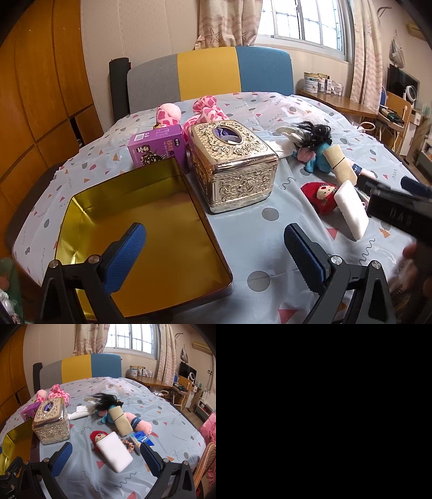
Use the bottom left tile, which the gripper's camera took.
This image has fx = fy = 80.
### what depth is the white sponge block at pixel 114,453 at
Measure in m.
0.188

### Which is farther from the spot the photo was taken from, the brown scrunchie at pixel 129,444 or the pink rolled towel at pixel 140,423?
pink rolled towel

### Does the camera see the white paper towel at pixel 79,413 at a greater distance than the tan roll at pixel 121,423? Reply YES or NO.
YES.

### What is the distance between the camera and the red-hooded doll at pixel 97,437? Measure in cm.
23.7

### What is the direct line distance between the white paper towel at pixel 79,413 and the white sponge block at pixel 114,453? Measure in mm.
235

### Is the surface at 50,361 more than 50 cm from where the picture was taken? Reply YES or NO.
YES.

